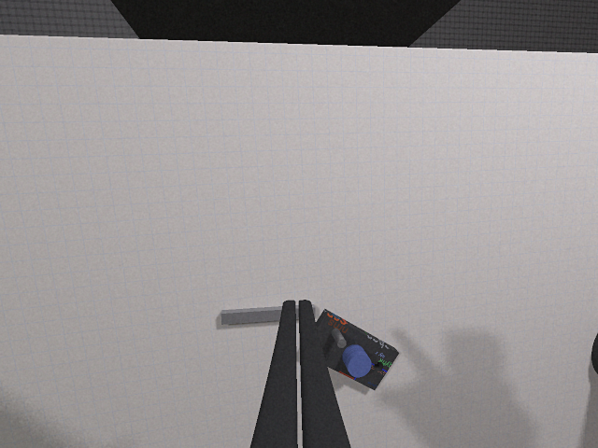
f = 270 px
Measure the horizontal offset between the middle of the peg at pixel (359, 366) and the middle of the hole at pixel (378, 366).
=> 29mm
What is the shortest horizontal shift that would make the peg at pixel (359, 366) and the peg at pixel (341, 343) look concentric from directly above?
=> 30mm
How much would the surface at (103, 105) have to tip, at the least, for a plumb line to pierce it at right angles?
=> 0°
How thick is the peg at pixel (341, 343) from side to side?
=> 8mm
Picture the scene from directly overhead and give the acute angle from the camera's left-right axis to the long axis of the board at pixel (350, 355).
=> 33°
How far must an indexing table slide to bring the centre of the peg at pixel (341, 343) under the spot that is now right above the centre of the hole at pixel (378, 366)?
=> 58mm
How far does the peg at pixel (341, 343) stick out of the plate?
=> 18mm
